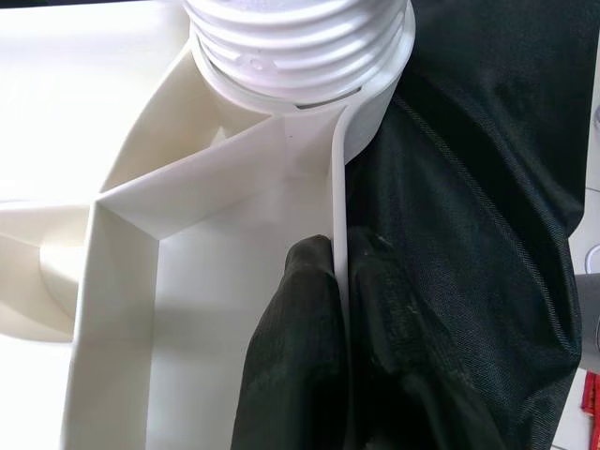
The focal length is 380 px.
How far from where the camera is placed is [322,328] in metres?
0.061

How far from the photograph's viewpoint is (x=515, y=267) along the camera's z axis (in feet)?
0.374

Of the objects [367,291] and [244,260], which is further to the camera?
[244,260]

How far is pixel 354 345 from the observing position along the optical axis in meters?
0.067

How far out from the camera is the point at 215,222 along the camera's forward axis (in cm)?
13.4

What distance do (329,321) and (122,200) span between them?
0.261 feet

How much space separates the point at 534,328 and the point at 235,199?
0.100 metres

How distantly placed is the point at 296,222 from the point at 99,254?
0.194 feet

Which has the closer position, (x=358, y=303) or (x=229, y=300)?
(x=358, y=303)

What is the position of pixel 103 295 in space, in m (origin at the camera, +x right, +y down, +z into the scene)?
(-0.056, 0.020, 0.106)

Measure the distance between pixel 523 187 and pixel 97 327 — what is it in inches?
5.08

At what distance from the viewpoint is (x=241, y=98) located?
0.102m

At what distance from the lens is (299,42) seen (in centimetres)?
8.2

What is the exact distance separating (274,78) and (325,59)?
0.014 metres

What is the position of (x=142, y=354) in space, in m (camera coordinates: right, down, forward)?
(-0.050, 0.041, 0.120)

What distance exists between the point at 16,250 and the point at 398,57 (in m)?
0.155

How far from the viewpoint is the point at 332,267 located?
0.245 feet

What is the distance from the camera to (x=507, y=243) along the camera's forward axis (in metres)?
0.116

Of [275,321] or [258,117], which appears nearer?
[275,321]

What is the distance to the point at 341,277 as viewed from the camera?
73mm

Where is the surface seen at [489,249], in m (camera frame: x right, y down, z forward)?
(0.057, 0.008, 0.116)
